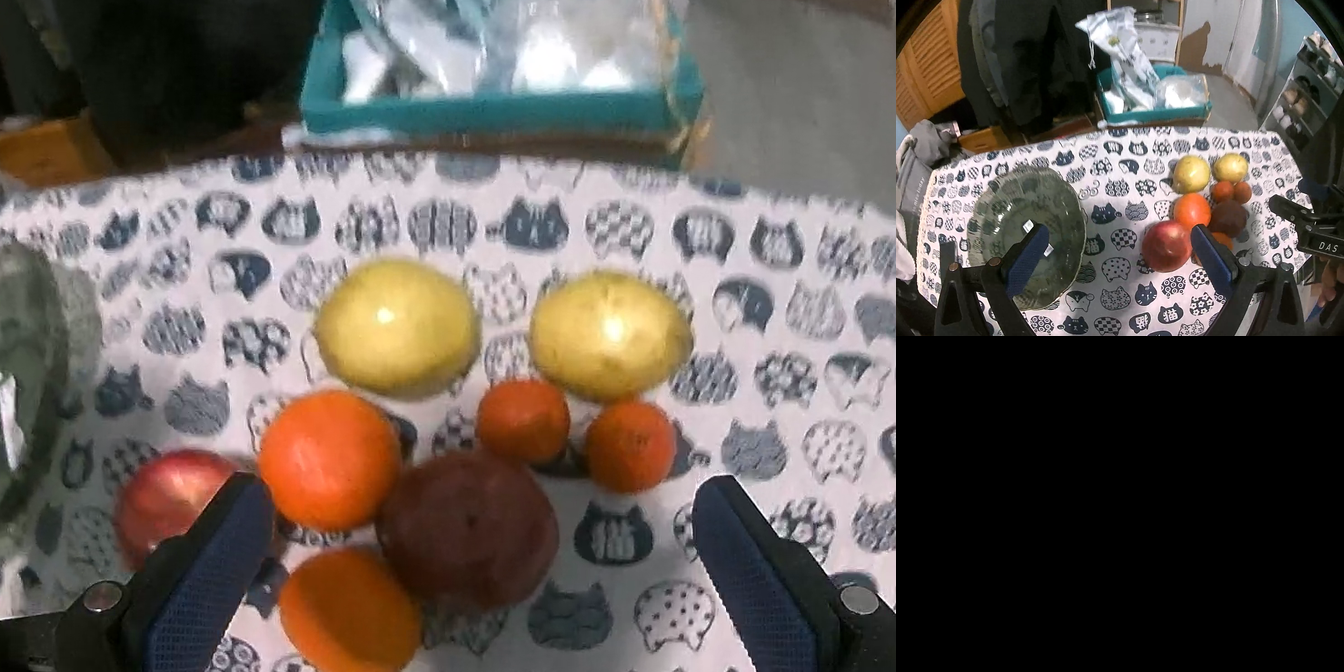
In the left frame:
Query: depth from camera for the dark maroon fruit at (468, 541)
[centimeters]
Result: 21.0 centimeters
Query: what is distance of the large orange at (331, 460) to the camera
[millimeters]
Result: 227 millimeters
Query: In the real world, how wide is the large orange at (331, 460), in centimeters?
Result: 6.0 centimeters
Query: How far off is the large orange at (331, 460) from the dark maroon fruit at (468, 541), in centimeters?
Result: 6.7 centimeters
